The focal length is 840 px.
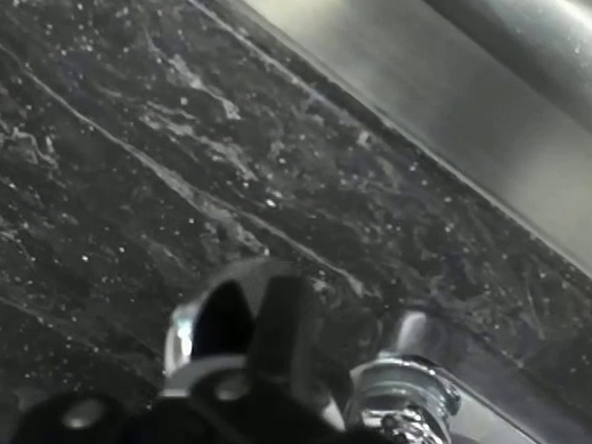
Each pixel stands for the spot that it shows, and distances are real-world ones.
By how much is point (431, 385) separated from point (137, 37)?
0.429ft

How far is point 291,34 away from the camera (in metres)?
0.24

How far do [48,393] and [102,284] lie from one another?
41 millimetres

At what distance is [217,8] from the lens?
0.23 meters

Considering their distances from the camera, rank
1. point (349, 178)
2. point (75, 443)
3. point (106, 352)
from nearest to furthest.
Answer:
point (75, 443), point (349, 178), point (106, 352)

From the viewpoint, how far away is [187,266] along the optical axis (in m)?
0.28

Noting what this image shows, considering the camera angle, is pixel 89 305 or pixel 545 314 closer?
pixel 545 314

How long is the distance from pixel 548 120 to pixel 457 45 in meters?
0.04

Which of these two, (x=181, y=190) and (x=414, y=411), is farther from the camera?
(x=181, y=190)

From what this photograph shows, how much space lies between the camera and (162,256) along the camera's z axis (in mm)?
278

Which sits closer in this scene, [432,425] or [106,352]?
[432,425]

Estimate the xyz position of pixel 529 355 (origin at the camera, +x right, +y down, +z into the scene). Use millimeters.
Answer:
(72, 41, 251)

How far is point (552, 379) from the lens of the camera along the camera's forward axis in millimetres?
253

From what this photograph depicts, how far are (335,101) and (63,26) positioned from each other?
0.08m

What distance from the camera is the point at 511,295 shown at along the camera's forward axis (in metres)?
0.24

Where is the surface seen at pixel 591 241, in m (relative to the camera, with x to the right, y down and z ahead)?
(0.094, 0.006, 0.258)

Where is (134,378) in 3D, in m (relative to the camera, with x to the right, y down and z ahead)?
(-0.054, 0.053, 0.292)

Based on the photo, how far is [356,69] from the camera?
0.812ft

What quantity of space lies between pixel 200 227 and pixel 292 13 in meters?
0.07

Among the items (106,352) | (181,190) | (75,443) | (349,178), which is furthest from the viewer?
(106,352)

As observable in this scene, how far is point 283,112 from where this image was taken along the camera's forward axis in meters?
0.23

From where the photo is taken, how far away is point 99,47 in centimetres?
24.3
